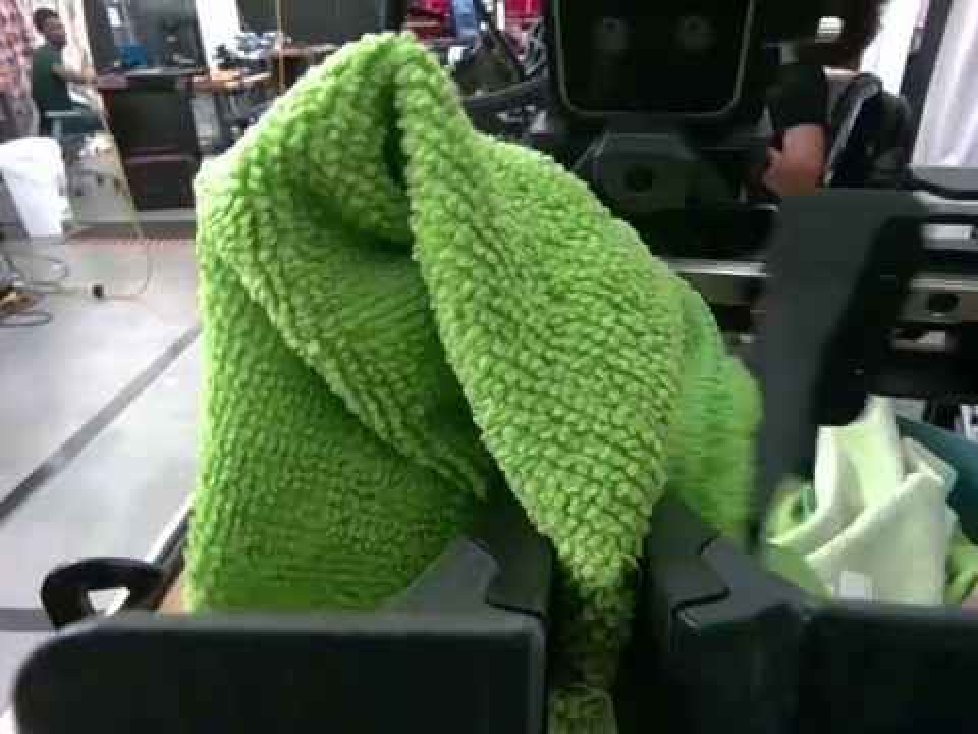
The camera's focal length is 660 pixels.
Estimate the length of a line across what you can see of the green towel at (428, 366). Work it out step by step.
Real span ≈ 8.8 cm
Endpoints: (202, 290), (751, 474)
Span in the image = √((751 - 202)² + (474 - 290)²) = 579 px
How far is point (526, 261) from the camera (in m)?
0.090
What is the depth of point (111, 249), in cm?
441.5
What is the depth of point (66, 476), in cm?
223.4
